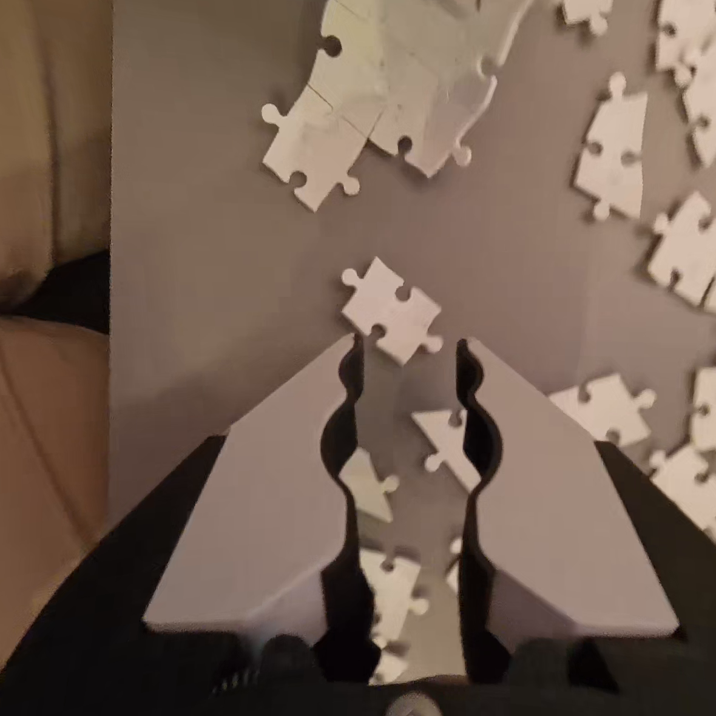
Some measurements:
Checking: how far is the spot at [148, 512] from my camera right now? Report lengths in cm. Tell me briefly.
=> Looks like 8.0 cm.
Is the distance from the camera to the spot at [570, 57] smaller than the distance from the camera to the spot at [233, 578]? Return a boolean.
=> false
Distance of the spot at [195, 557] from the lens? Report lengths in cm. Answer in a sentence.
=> I'd say 7.2 cm.
